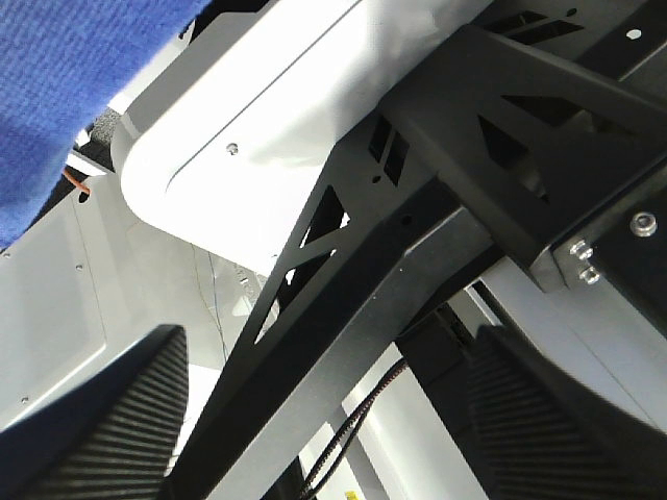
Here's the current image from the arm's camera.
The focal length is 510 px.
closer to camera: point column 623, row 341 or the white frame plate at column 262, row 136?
point column 623, row 341

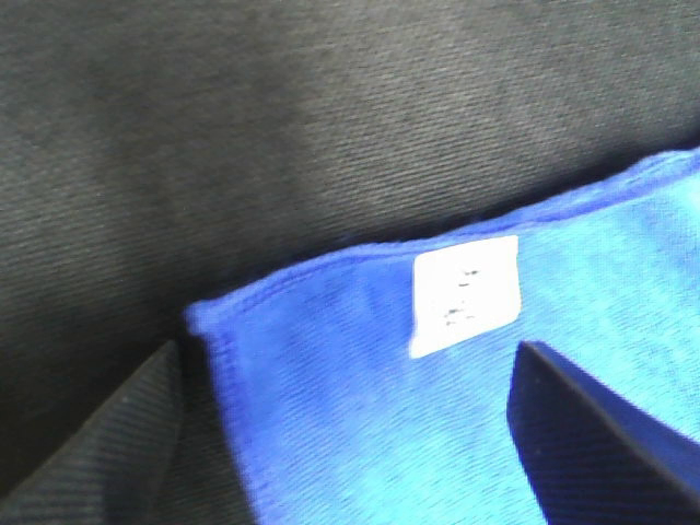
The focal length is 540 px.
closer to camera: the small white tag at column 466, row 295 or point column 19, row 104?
point column 19, row 104

